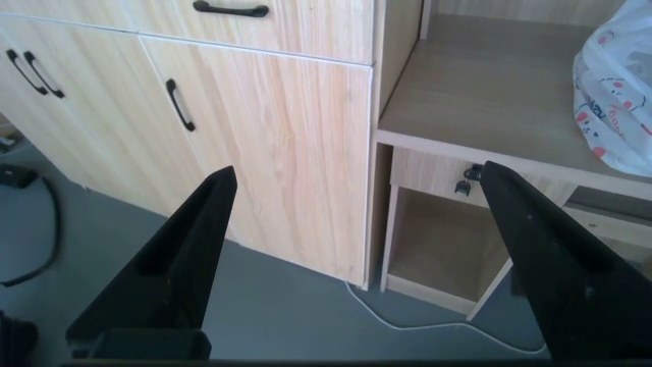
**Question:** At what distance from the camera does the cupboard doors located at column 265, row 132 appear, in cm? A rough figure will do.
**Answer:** I'd estimate 61cm.

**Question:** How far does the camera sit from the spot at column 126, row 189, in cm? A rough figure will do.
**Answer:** It's about 105cm away.

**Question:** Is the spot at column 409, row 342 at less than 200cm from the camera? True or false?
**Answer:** True.

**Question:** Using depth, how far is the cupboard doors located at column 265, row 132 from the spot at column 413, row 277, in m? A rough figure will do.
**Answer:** It's about 0.58m.

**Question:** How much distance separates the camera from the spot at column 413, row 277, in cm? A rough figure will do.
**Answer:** That's 92cm.

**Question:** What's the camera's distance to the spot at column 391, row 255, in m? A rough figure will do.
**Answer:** Around 0.88m.

